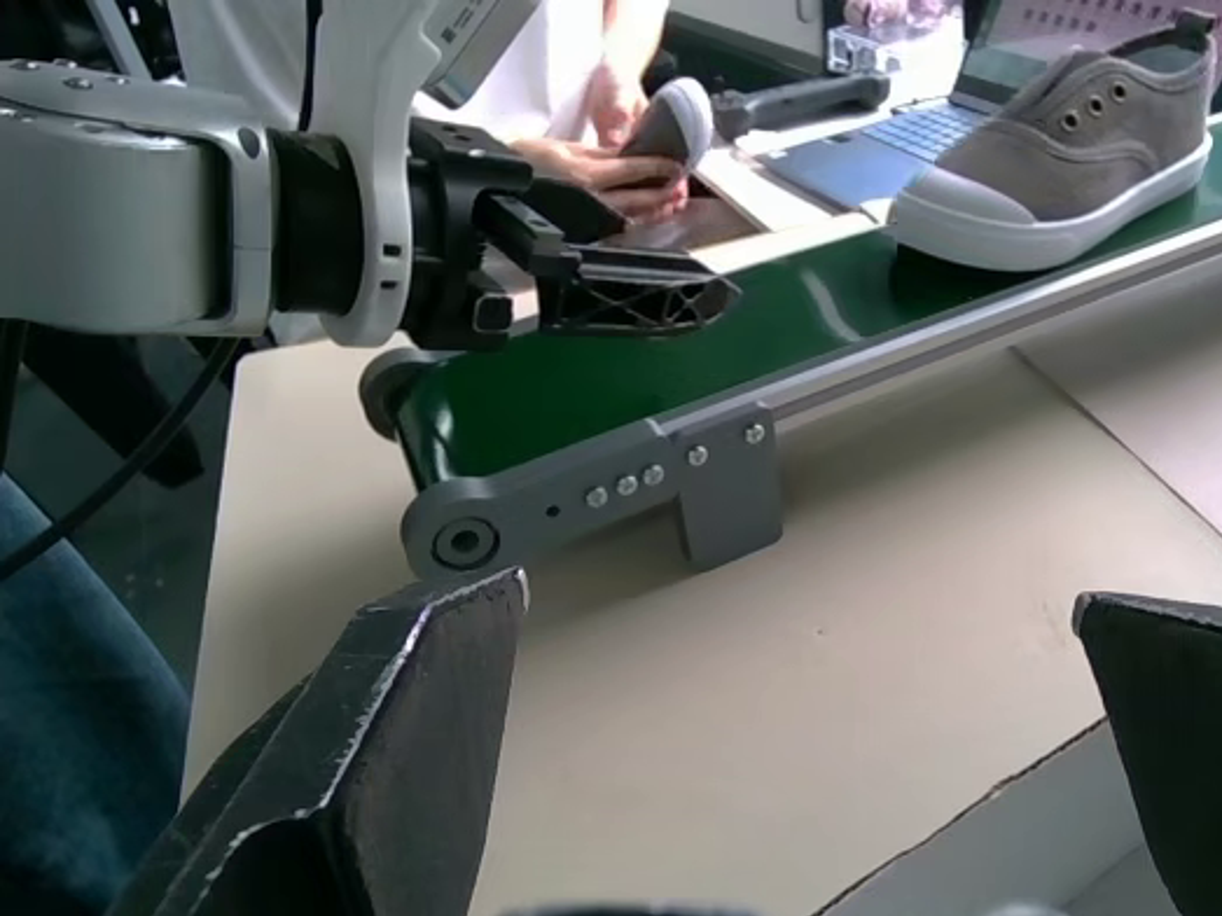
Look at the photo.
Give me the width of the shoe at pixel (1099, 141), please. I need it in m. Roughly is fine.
0.07 m
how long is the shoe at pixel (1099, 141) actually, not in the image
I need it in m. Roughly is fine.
0.14 m
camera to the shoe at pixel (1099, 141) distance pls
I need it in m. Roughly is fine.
0.37 m
